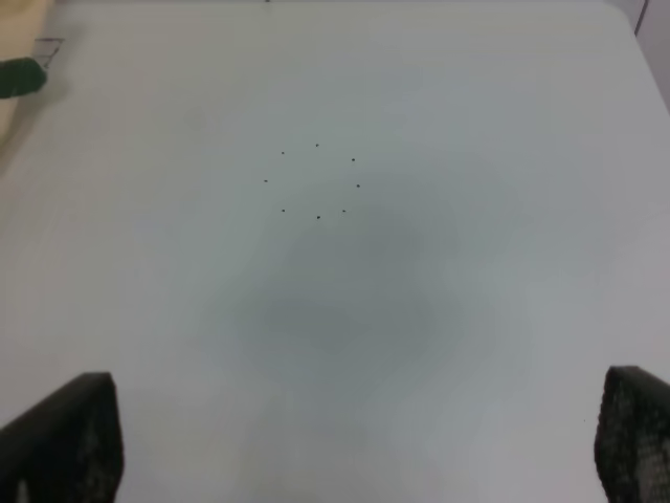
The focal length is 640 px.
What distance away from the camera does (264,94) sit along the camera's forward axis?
0.524m

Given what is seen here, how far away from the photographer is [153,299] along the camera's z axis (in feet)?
1.270

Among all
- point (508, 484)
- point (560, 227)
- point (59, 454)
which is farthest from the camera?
point (560, 227)

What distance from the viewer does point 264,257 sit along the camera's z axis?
0.408 metres

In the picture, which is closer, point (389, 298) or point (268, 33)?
point (389, 298)

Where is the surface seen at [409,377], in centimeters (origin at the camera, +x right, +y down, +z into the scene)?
(4.0, 6.8, 34.9)

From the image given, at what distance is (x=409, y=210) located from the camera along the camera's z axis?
43.5 centimetres

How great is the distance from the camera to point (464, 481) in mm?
312

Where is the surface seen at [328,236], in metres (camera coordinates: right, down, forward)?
(-0.006, -0.011, 0.419)

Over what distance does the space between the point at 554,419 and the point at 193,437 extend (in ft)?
0.611

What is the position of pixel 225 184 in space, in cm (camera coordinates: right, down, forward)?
(-7.9, -4.8, 45.4)

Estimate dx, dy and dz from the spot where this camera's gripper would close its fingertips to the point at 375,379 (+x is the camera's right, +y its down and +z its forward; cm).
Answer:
(1.8, 4.0, 22.9)

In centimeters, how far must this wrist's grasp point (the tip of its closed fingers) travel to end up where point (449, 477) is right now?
21.5

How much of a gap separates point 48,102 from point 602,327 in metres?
0.443

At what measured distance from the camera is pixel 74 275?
1.315 feet

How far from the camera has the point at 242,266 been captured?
403mm

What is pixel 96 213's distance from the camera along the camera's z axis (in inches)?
17.16

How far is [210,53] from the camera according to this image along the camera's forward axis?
564mm

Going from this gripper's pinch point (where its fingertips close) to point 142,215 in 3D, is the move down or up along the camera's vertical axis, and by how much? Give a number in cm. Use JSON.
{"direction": "up", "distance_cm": 5.5}

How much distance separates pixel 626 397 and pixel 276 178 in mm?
364

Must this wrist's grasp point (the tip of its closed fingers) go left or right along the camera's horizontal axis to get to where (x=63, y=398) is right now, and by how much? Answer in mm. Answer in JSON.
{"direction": "left", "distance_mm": 47}

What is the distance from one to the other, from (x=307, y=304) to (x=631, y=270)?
7.92 inches

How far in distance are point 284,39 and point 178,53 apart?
95 millimetres

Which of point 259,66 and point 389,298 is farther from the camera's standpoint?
point 259,66

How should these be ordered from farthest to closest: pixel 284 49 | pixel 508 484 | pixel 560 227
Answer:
pixel 284 49, pixel 560 227, pixel 508 484

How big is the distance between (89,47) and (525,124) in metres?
0.381

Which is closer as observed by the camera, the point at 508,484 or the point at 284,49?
the point at 508,484
